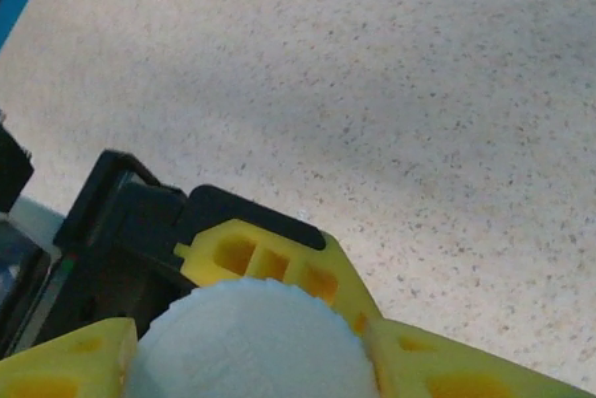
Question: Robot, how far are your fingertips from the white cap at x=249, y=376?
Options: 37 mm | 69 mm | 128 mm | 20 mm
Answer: 20 mm

